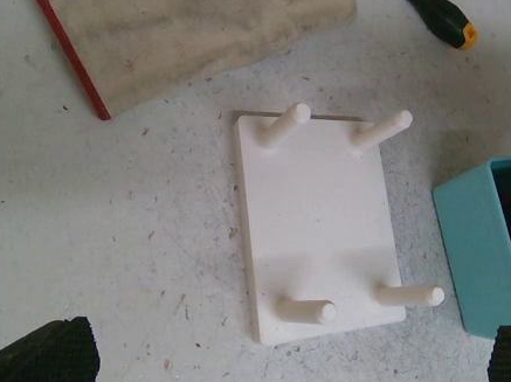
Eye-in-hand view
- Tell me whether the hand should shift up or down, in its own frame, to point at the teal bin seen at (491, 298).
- down
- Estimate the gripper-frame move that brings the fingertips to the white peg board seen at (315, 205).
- 1.1 cm to the right / 8.4 cm down / 22.5 cm forward
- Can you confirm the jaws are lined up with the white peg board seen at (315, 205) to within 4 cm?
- no
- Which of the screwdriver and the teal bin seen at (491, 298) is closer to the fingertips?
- the teal bin
